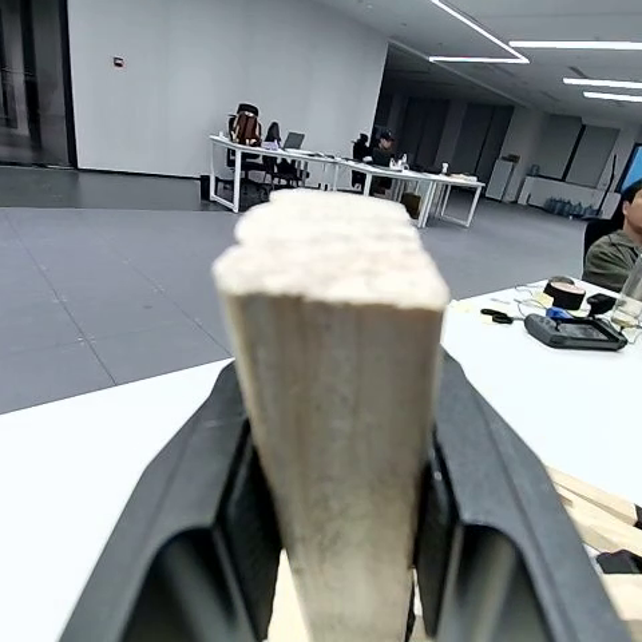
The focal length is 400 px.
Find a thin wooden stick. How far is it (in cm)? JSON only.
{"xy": [328, 454], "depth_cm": 5.9}
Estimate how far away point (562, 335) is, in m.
0.854
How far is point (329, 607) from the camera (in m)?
0.081
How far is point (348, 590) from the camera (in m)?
0.077
